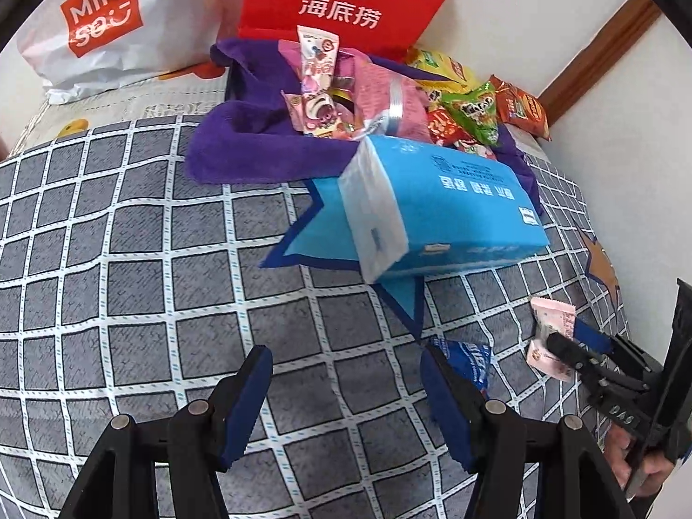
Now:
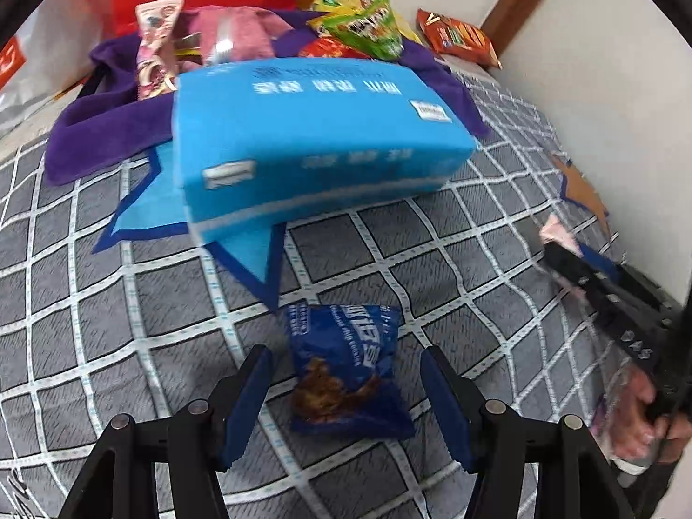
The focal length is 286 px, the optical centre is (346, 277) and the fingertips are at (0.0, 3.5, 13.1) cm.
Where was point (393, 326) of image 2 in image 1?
[489, 359]
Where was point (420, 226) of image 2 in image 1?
[500, 292]
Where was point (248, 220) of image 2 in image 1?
[410, 273]
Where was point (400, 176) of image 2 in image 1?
[501, 258]
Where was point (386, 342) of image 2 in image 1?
[486, 368]
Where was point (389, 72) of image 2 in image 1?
[506, 178]
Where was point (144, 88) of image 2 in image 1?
[309, 121]
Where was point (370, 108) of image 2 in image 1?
[500, 211]
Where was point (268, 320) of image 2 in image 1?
[414, 347]
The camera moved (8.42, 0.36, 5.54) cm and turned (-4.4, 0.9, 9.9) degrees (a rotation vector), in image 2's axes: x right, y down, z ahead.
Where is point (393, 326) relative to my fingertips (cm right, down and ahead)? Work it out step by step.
Match in image 1: (489, 359)
Lens distortion: too large to triangulate
Depth by eye ≈ 12.8 cm
Right of the camera = (x - centre x) · depth / focal length = (393 - 346) · 12.8 / 286 = 2.1 cm
Down from the camera = (y - centre y) · depth / focal length = (326 - 277) · 12.8 / 286 = 2.2 cm
From the fingertips = (right, down, depth) - fingertips = (2.1, 2.2, 12.8) - (0.0, 3.5, 13.1) = (2.1, -1.3, -0.3) cm
Is that point where the fingertips would close? maybe
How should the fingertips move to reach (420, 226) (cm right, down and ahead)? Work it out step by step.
Match in image 1: (500, 292)
Lens distortion: too large to triangulate
Depth by eye ≈ 17.1 cm
Right of the camera ≈ 4.6 cm
Down from the camera ≈ -3.1 cm
From the fingertips = (right, down, depth) - fingertips = (4.6, -3.1, 17.1) - (0.0, 3.5, 13.1) = (4.6, -6.6, 4.0) cm
Is that point where the fingertips would close? no
